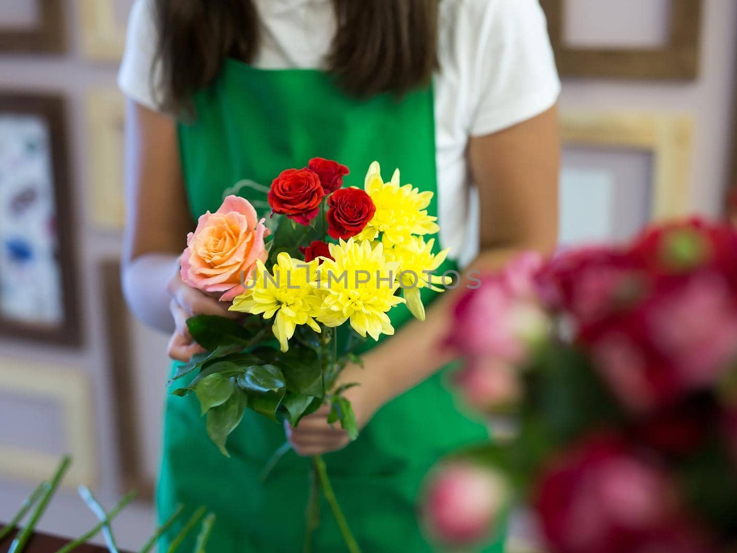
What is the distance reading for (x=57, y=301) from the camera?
1.69 m

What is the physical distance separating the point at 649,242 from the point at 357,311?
26 centimetres

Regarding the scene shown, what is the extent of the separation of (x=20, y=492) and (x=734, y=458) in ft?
6.61

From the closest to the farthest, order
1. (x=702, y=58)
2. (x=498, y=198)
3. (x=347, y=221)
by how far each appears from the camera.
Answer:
(x=347, y=221) → (x=498, y=198) → (x=702, y=58)

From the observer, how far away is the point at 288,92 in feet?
2.83

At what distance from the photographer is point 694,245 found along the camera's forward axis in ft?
0.73

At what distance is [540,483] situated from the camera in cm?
22

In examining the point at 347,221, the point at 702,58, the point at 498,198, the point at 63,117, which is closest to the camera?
the point at 347,221

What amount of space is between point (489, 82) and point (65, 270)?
1.17 meters

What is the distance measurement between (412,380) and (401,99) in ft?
1.06

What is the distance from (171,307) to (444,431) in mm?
374

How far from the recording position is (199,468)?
880mm

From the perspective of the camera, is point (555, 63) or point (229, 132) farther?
point (555, 63)

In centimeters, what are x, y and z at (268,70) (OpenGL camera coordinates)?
(-12, 24, -87)

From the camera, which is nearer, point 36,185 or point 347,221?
point 347,221

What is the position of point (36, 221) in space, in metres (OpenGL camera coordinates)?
(-0.76, 0.13, -1.66)

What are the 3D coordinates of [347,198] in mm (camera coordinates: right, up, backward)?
(-14, 51, -480)

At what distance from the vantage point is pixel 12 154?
1616 mm

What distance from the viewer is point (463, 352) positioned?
0.81ft

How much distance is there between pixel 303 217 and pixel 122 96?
1129 mm

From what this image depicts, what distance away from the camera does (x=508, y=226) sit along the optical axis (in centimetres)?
87

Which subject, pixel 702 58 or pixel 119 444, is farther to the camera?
pixel 119 444

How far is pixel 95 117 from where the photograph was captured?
1.50 meters
